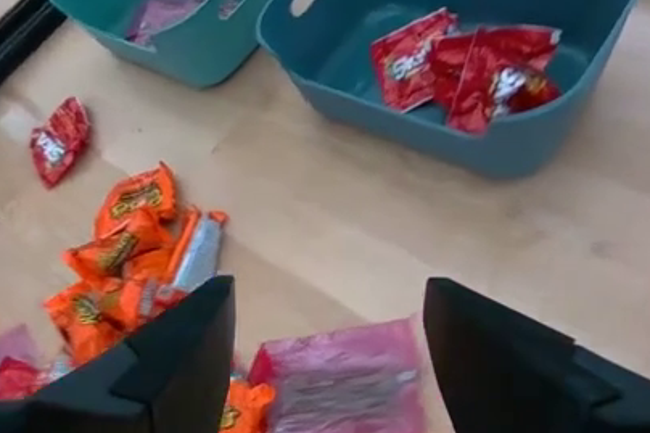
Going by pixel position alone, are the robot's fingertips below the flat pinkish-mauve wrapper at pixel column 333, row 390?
No.
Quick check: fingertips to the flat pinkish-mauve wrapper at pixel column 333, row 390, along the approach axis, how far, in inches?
5.1 in.
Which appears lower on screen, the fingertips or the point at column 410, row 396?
The point at column 410, row 396.
